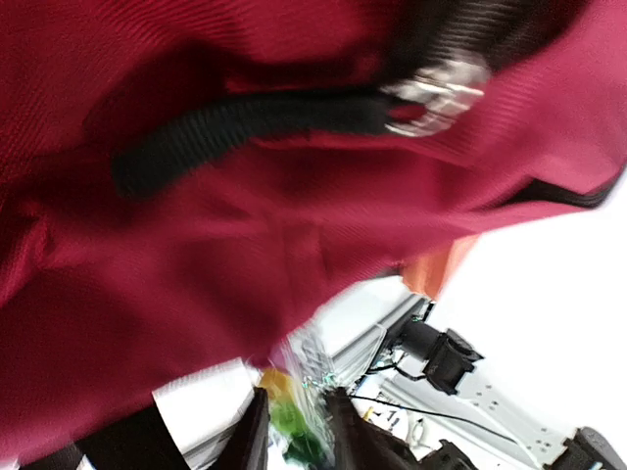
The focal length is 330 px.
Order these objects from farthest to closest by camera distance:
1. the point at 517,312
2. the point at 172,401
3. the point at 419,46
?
the point at 517,312 > the point at 172,401 > the point at 419,46

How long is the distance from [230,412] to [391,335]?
1.055 ft

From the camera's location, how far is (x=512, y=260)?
0.57 m

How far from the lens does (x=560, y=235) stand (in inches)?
20.06

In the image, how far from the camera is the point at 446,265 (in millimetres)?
222

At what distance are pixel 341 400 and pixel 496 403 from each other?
0.45 metres

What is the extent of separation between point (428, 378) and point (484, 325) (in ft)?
0.79

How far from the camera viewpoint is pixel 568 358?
0.50 m

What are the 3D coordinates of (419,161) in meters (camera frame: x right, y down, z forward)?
(0.026, -0.015, 0.071)

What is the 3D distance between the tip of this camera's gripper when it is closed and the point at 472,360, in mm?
448

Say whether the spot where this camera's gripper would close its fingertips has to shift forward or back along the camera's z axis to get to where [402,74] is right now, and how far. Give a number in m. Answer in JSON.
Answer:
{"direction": "back", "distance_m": 0.041}

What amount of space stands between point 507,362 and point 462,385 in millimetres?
262

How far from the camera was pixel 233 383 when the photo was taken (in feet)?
0.67

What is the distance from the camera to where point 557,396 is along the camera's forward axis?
0.52 meters

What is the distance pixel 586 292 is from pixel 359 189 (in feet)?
2.25

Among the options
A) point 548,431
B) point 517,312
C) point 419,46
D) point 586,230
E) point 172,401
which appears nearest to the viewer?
point 419,46

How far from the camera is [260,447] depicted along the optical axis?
7.0cm

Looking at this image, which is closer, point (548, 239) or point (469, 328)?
point (548, 239)

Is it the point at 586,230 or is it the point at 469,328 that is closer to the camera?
the point at 586,230

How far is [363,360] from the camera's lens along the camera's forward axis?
0.43 metres

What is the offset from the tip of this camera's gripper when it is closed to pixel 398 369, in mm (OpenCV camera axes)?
(157, 186, 421)

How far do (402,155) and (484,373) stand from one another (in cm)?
48.2

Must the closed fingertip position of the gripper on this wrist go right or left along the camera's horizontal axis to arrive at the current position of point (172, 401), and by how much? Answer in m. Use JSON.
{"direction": "left", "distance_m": 0.074}

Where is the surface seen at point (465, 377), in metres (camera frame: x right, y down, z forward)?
(0.240, 0.222, 0.426)

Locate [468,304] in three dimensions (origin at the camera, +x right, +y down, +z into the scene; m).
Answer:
(0.344, 0.158, 0.634)

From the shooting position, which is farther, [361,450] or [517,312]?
[517,312]

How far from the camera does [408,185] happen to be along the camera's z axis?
0.243 ft
